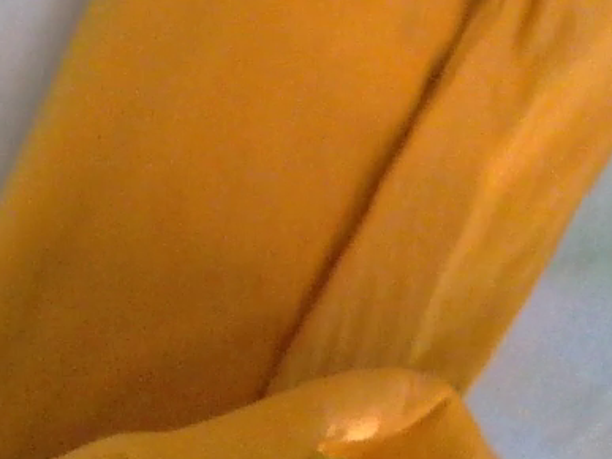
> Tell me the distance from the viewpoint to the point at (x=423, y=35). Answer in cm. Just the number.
17
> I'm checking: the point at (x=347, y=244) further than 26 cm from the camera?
no
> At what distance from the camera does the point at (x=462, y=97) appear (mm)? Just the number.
186
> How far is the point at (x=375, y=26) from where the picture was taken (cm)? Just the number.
16
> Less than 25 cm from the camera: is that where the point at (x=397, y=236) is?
yes
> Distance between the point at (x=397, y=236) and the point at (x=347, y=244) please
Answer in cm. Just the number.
2
